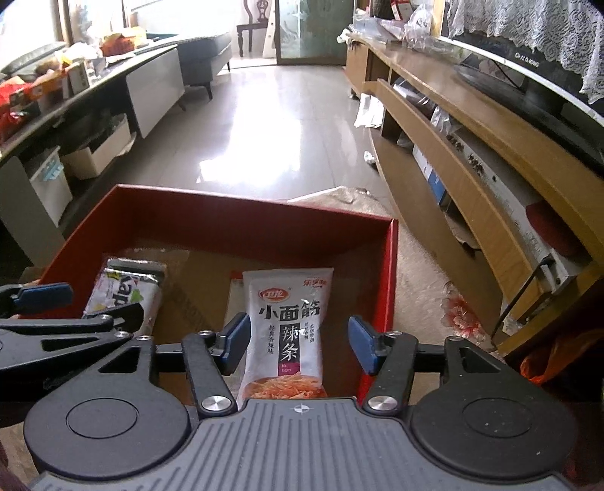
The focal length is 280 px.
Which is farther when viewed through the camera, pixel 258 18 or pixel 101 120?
pixel 258 18

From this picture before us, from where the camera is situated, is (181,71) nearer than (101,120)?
No

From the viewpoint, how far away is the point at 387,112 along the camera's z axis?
0.708m

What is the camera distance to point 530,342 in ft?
0.812

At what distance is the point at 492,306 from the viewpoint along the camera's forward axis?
386mm

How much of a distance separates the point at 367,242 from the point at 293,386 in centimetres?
11.7

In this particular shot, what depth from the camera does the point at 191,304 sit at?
0.743 ft

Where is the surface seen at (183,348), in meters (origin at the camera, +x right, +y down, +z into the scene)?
(-0.039, 0.031, 0.082)

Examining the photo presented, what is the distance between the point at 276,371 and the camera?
0.161 metres

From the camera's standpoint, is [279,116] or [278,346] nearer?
[278,346]

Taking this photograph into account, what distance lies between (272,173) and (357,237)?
0.692 m

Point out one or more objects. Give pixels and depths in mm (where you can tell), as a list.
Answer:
- wafer pack (125,297)
- long wooden TV cabinet (511,143): 225 mm
- white spicy-strip pouch (287,325): 187 mm

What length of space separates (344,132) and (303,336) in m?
1.043

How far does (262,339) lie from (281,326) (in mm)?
18

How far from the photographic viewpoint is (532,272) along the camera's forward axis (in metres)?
0.200

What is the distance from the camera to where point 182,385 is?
176 mm

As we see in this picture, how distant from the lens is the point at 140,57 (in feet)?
2.784

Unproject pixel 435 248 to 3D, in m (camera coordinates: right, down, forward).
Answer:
(0.247, -0.011, 0.479)
